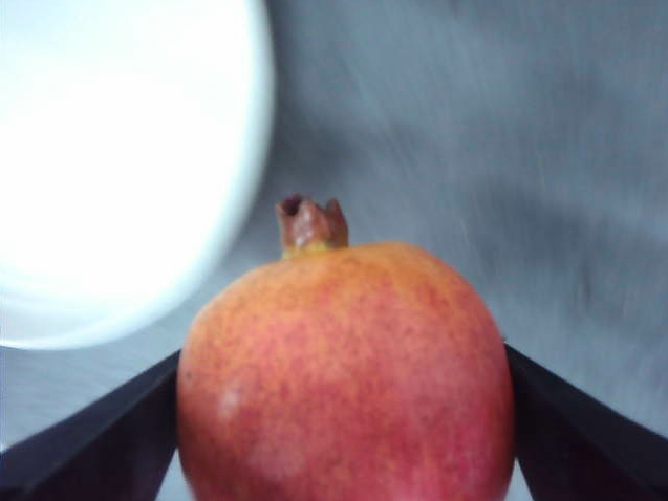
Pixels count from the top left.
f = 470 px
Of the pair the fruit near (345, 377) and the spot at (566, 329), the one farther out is the spot at (566, 329).
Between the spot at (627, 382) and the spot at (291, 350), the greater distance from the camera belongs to the spot at (627, 382).
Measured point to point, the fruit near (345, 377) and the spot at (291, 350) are 10 mm apart.
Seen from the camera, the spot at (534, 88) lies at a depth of 163 mm.
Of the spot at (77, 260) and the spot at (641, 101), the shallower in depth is the spot at (641, 101).
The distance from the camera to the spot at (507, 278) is 175 mm.
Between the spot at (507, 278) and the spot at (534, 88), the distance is 67 mm.
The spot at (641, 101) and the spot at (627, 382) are 101 mm apart.
